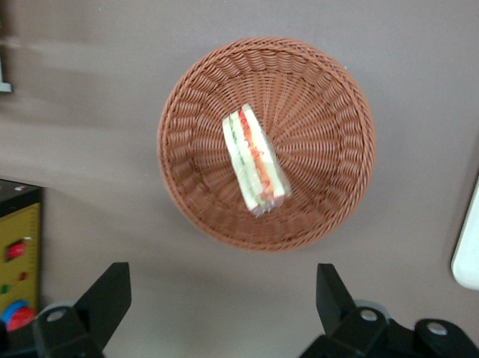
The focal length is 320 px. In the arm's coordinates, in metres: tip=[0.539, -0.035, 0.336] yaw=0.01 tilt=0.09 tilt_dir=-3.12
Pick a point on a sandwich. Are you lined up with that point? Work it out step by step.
Sandwich: at (254, 162)
Spot straight below the gripper: (254, 179)
Offset right in the image ≈ -0.002 m
Offset up in the image ≈ 0.019 m
Image right, in the arm's axes = (cos(yaw), sin(yaw)) = (cos(0.01), sin(0.01)) = (1.000, 0.010)
Image up, in the arm's axes = (-sin(yaw), cos(yaw)) = (-0.010, 1.000)
Move = offset right × image right + offset up × image up = -0.002 × (1.000, 0.010) + 0.019 × (-0.010, 1.000) = (-0.002, 0.019) m
New position = tip + move = (0.539, -0.035) + (-0.002, 0.019) = (0.537, -0.016) m
Distance to move = √((-0.002)² + 0.019²) = 0.019 m
Lined up (within 0.02 m)? 0.019 < 0.02, so yes
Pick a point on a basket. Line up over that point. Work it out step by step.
Basket: at (329, 105)
Spot straight below the gripper: (254, 179)
Offset right in the image ≈ 0.101 m
Offset up in the image ≈ 0.088 m
Image right, in the arm's axes = (cos(yaw), sin(yaw)) = (cos(0.01), sin(0.01)) = (1.000, 0.010)
Image up, in the arm's axes = (-sin(yaw), cos(yaw)) = (-0.010, 1.000)
Move = offset right × image right + offset up × image up = 0.101 × (1.000, 0.010) + 0.088 × (-0.010, 1.000) = (0.100, 0.089) m
New position = tip + move = (0.539, -0.035) + (0.100, 0.089) = (0.639, 0.054) m
Distance to move = √(0.100² + 0.089²) = 0.134 m
Lined up already (within 0.02 m)? 0.134 ≥ 0.02, so no
